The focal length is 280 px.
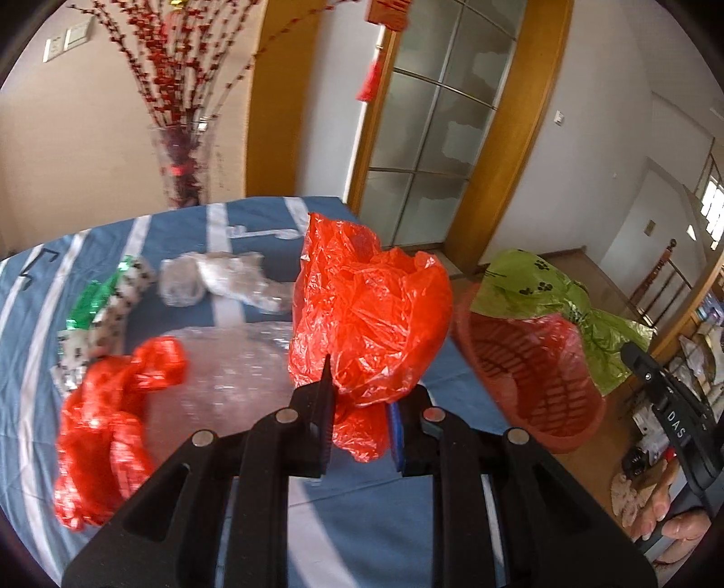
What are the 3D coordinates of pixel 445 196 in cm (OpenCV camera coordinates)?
(52.2, -60.6, 157.3)

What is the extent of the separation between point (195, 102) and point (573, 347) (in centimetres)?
74.5

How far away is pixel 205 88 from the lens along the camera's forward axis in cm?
30.5

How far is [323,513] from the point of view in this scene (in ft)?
0.475

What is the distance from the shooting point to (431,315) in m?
0.080

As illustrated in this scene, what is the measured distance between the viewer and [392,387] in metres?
0.081

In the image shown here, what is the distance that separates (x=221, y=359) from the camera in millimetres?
177

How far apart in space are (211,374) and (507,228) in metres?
1.850

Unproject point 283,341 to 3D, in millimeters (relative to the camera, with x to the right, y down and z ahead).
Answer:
(-57, 34, 200)

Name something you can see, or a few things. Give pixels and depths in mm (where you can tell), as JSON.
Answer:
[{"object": "crumpled red plastic bag", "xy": [369, 316], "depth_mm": 86}, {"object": "green patterned wrapper", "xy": [97, 305]}, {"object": "blue striped desk", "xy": [254, 217], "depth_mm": 384}]

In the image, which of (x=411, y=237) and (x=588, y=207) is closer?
(x=411, y=237)

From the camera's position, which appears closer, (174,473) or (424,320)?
(174,473)

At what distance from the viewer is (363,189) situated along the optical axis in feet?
3.089

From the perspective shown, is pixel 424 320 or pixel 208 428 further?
pixel 208 428

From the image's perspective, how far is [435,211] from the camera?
162.5 centimetres

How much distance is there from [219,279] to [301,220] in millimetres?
189

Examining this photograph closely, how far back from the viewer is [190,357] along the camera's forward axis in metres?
0.170

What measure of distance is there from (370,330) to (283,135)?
2.587 feet
